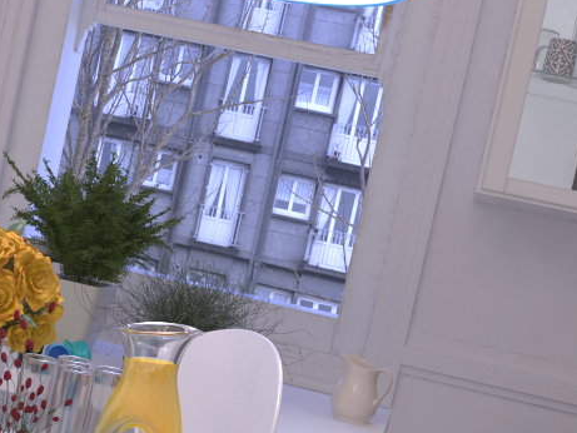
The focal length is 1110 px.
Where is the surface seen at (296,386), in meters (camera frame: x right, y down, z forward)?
(0.02, 0.51, 3.31)

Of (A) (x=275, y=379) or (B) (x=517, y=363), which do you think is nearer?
(A) (x=275, y=379)

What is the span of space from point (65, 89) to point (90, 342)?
3.41 ft

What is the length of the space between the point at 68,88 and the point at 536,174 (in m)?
1.57

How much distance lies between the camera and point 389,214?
3.32 metres

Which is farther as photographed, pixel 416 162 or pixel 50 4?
pixel 50 4

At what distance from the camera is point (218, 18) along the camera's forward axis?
3533 millimetres

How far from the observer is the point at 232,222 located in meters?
6.76

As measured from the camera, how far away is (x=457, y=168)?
3.26 m

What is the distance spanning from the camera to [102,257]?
2841mm

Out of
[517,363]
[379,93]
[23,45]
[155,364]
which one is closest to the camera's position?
[155,364]

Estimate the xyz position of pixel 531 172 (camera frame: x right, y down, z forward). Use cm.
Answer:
(62, -11, 284)

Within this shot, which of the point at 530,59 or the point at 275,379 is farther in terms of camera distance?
the point at 530,59

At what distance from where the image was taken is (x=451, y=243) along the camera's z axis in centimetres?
326

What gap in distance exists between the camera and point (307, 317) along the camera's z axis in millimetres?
3343

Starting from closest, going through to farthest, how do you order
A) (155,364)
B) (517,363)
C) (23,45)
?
(155,364), (517,363), (23,45)

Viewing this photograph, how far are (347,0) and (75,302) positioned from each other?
1.32 m

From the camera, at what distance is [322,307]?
6659 mm

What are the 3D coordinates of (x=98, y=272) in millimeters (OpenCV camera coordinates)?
(-490, 144, 2848)

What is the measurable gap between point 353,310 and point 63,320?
0.92 meters

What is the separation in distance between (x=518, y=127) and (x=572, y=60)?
212 millimetres

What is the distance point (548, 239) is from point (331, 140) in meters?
3.54

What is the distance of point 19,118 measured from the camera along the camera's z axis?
3.50 metres
